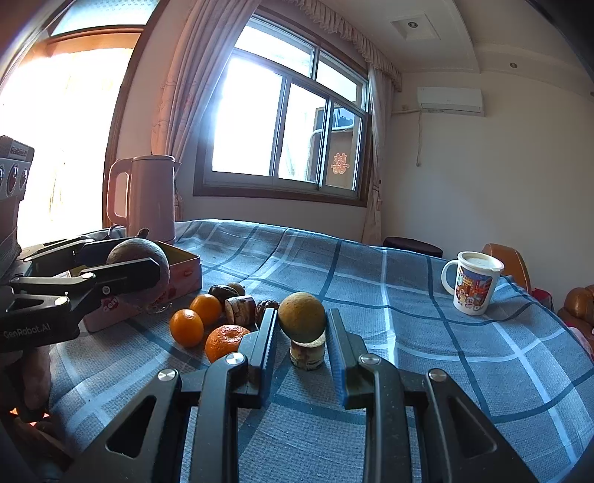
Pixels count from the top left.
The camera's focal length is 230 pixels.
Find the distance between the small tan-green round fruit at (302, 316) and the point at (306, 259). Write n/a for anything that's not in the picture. 0.37 m.
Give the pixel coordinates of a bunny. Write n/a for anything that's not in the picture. n/a
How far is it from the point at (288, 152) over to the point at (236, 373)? 1.82 m.
